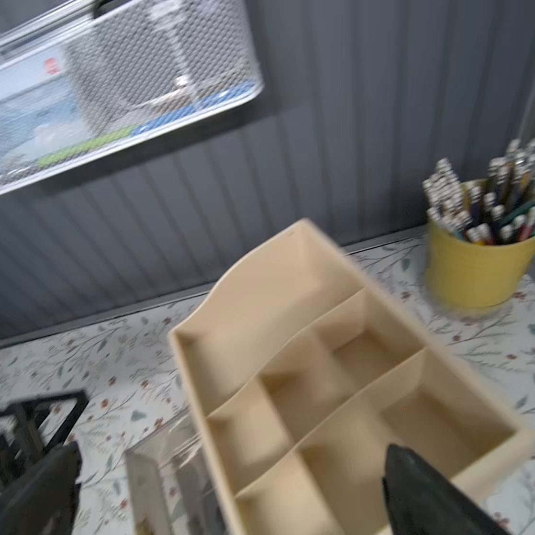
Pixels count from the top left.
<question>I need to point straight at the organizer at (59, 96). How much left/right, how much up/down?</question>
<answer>0.208 m to the left, 0.100 m up</answer>
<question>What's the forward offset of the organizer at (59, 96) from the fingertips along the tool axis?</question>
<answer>Approximately 0.358 m</answer>
